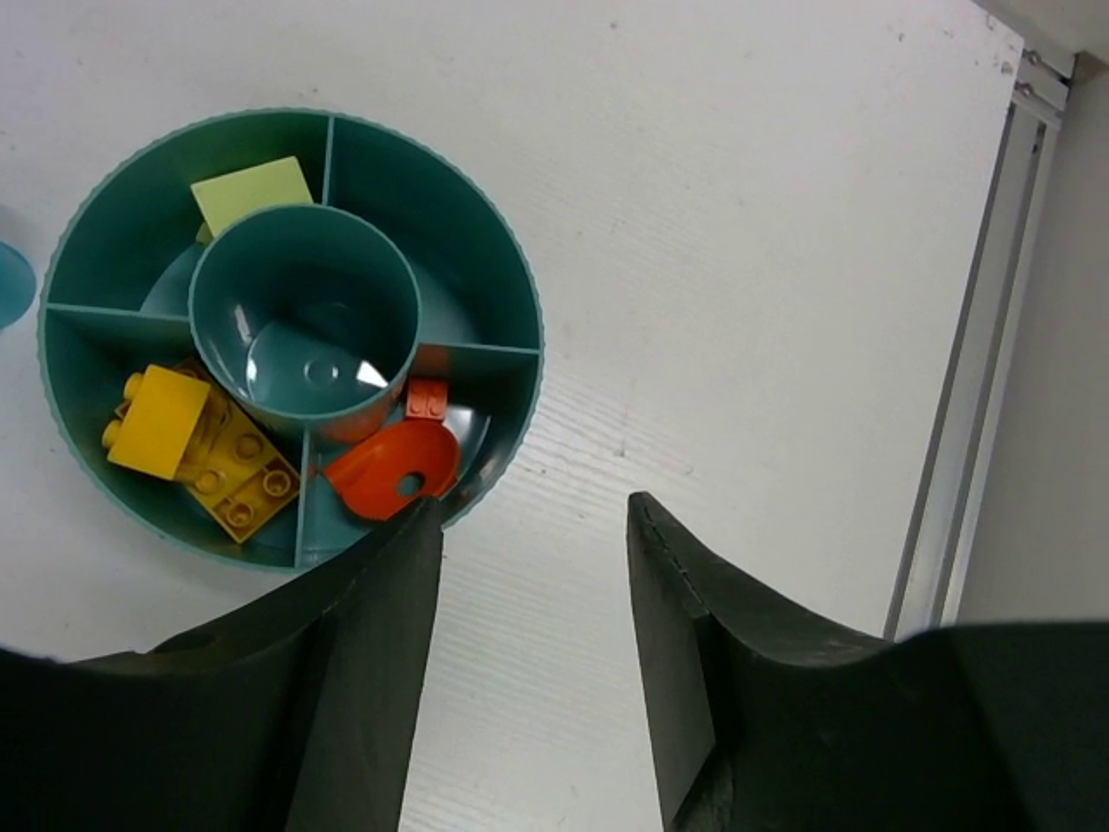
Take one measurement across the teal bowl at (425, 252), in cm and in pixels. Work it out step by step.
Physical size ≈ 14.8 cm
Opposite edges: (52, 407), (524, 260)
Size in pixels = √((524 − 52)² + (407 − 260)²) = 494 px
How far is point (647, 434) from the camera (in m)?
0.345
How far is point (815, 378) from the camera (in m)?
0.381
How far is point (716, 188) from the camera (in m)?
0.377
